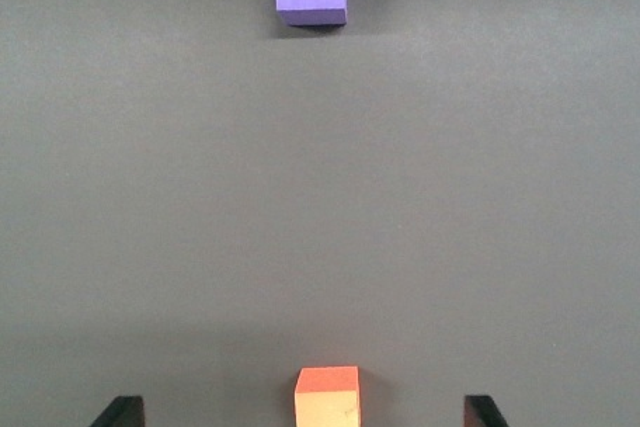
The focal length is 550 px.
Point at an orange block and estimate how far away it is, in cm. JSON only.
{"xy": [327, 392], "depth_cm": 53.4}
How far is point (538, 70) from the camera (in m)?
0.528
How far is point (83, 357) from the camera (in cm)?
59.8
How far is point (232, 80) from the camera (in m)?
0.549
